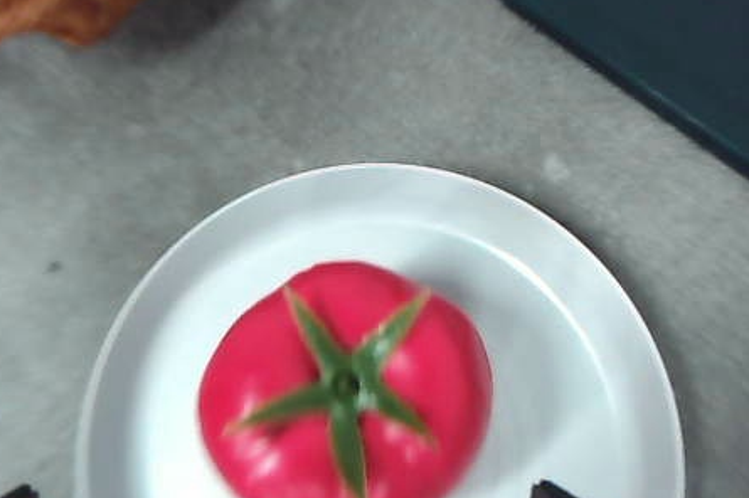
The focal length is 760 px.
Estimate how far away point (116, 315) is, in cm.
28.7
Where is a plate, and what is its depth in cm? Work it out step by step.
Position in the image: (573, 345)
Opposite edges: (76, 447), (682, 447)
Size in pixels = 682 - 76 = 606 px
Physical size ≈ 18.7 cm
Depth = focal length · physical size / size in pixels = 760 · 18.7 / 606 = 23.5 cm
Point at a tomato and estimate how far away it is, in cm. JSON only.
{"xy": [345, 397], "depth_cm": 19.1}
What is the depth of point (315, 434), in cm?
19.2
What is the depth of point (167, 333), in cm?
27.1
